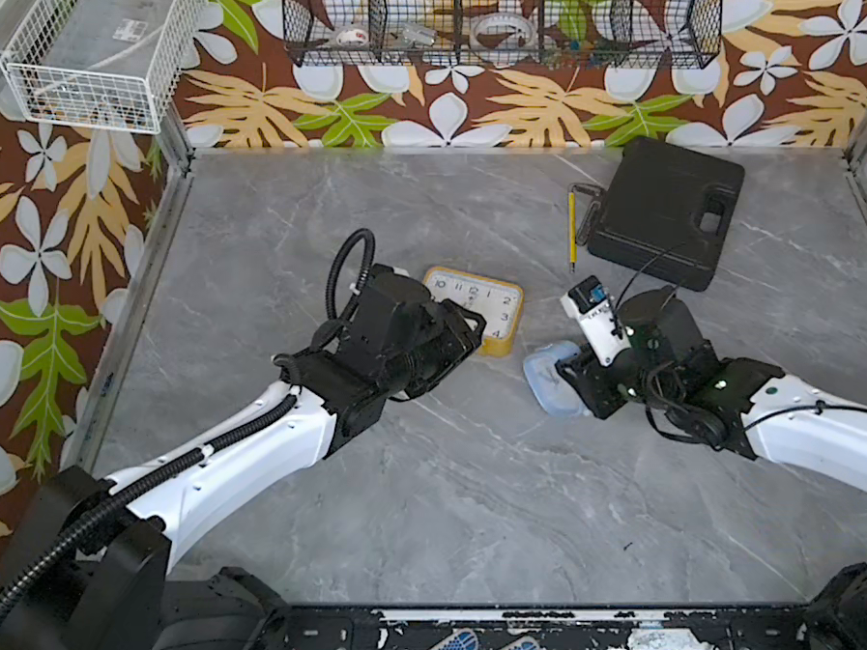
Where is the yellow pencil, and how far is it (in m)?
(573, 207), 1.150 m
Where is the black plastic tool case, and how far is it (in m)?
(664, 211), 1.069 m
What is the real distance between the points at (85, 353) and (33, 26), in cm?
43.9
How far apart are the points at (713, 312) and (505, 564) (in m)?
0.46
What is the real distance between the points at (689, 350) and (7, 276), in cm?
76.0
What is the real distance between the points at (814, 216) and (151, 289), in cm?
104.9
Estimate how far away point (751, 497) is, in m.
0.87
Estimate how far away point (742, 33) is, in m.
1.09
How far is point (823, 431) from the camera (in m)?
0.55
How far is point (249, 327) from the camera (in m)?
1.01
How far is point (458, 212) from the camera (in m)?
1.15
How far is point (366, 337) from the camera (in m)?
0.65
